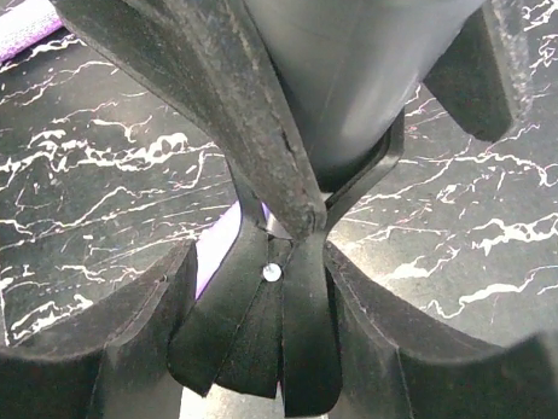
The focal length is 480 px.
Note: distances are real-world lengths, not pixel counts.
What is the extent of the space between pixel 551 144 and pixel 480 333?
0.603 ft

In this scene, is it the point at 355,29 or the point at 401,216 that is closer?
the point at 355,29

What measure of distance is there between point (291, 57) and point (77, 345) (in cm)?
5.2

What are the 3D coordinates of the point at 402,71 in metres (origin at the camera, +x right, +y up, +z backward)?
(0.018, 0.020, -0.068)

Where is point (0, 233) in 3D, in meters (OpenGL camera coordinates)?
(-0.267, -0.023, -0.442)

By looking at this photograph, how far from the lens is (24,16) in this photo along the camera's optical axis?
0.467m

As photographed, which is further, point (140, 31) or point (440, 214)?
point (440, 214)

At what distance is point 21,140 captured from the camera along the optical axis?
46.7cm

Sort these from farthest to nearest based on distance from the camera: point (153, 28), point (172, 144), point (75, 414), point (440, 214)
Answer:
point (172, 144)
point (440, 214)
point (153, 28)
point (75, 414)

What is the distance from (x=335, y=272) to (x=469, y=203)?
0.343m

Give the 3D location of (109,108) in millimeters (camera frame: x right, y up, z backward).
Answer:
(-173, 103, -470)

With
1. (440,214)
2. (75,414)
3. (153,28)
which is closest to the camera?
(75,414)

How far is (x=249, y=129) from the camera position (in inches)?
2.59

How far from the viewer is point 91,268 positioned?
42.7 cm

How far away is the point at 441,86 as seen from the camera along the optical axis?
0.091m

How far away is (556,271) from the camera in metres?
0.403

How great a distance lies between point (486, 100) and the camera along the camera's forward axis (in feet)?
0.271

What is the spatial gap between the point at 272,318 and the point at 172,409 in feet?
0.098

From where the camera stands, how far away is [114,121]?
0.466 metres

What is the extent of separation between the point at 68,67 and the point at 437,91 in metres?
0.486

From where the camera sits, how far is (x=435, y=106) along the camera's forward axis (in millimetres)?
448

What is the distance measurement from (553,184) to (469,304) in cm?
13.3

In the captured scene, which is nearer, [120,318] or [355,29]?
[355,29]
